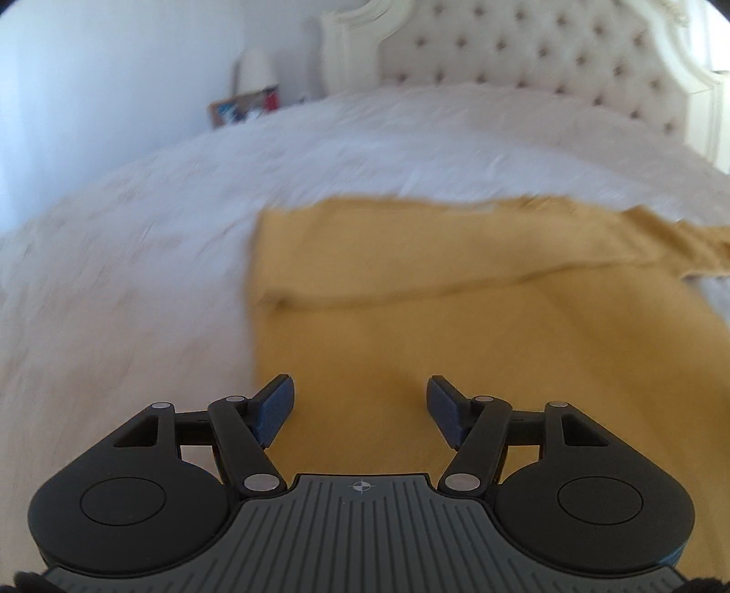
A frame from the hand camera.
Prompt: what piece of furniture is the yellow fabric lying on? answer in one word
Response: bed

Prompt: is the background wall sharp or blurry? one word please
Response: blurry

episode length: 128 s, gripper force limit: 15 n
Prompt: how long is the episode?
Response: 128 s

Prompt: As seen in the photo, which lies farther from the camera: pixel (362, 469) or the sweater near (456, 329)?
Response: the sweater near (456, 329)

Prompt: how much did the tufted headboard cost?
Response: i can't tell the headboard's price from a photo.

Prompt: How far would I have to move to get from pixel (547, 465) to the sweater near (456, 329) in a straight line?
Response: 121 mm

